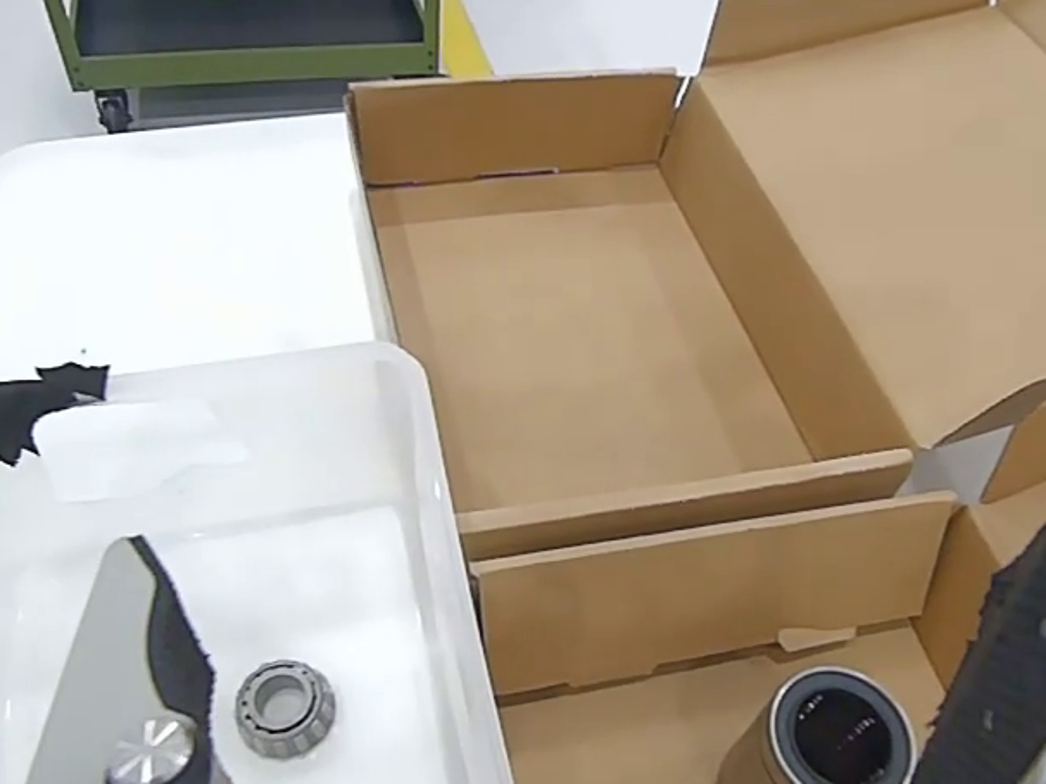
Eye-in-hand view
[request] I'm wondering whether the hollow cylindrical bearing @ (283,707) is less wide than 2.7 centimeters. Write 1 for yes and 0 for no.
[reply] 0
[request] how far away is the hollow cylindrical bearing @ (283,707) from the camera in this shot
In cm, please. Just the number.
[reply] 33
